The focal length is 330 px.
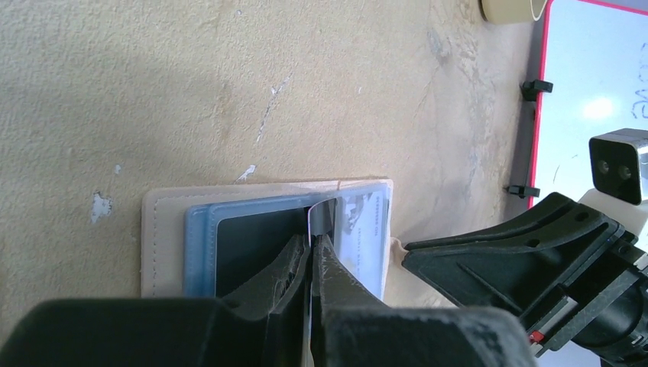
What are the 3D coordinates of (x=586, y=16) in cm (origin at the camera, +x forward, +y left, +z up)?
(48.9, -38.7, 25.6)

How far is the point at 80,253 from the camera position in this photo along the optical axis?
9.6 centimetres

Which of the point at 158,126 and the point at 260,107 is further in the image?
the point at 260,107

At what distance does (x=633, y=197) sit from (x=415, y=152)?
0.140 m

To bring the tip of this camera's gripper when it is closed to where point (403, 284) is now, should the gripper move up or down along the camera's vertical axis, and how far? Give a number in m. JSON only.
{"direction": "down", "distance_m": 0.055}

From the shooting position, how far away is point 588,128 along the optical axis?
0.489 metres

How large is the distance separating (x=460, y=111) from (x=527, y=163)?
10.32 inches

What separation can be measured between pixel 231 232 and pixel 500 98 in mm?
395

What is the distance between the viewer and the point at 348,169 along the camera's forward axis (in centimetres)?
18.9

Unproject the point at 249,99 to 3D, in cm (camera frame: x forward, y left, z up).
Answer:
(13.2, 3.2, 3.5)

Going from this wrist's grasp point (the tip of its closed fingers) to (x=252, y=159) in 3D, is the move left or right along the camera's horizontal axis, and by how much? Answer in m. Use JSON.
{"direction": "left", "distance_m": 0.024}

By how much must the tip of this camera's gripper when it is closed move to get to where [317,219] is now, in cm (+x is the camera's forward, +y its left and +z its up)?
(1.7, -0.2, 0.8)

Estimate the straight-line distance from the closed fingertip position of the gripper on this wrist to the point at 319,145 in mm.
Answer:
50

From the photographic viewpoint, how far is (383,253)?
220 mm

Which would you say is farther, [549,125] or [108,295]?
[549,125]

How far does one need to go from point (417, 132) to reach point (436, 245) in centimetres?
8.5

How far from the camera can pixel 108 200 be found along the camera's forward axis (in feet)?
0.325

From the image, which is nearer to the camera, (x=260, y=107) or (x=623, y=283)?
(x=260, y=107)

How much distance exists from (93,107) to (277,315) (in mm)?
81

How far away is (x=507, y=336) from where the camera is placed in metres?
0.031

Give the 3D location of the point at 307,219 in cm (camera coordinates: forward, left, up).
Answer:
(16.0, 1.0, -1.6)

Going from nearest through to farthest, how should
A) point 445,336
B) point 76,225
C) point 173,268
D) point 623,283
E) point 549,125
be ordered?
point 445,336 → point 76,225 → point 173,268 → point 623,283 → point 549,125

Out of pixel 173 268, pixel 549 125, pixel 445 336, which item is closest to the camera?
pixel 445 336

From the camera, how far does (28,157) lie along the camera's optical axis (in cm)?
8.4

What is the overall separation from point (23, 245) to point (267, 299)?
2.68 inches

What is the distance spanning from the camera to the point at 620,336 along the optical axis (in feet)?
0.673

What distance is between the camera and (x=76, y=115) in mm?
90
